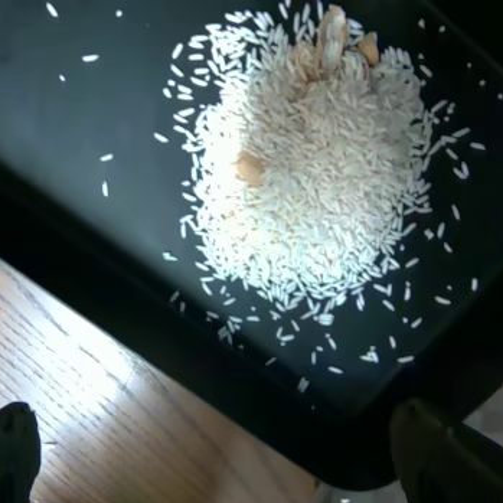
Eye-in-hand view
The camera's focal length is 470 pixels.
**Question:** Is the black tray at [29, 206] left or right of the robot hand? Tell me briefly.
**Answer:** Looks like left.

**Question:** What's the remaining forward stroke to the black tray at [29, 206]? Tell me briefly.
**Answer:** 13.2 centimetres in the pointing direction.

